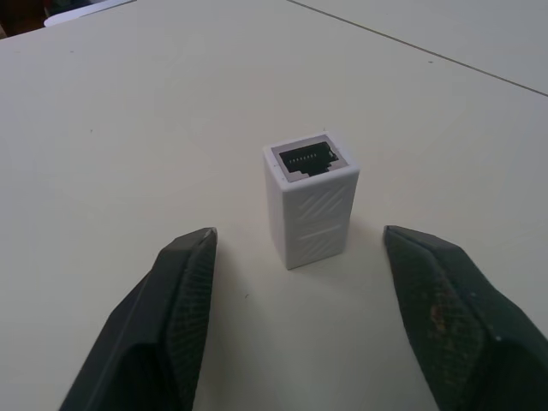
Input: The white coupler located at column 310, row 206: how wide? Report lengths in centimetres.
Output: 2.3 centimetres.
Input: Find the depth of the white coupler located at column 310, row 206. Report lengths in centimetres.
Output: 8.7 centimetres.
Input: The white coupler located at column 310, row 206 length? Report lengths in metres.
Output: 0.036 metres.
